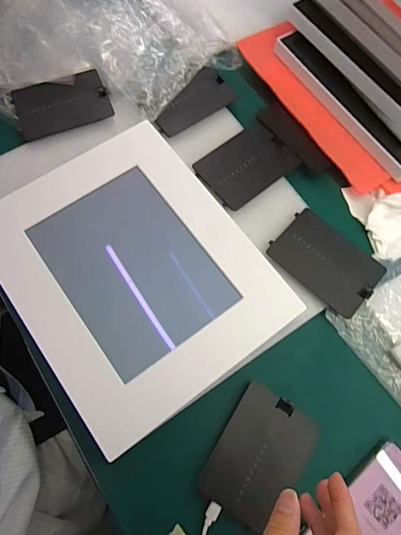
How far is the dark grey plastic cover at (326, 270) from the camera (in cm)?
44.0
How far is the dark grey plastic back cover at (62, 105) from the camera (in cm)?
50.3
